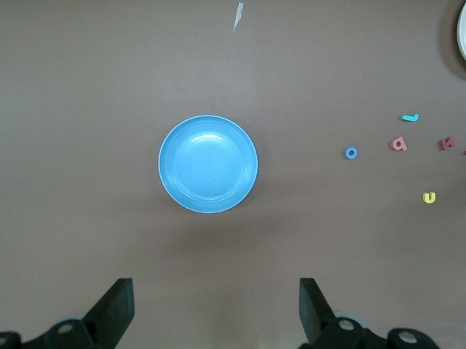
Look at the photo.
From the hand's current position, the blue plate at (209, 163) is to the left.
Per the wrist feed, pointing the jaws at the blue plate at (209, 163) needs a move up.
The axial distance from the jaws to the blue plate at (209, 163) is 418 mm.
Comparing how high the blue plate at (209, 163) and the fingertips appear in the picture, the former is higher.
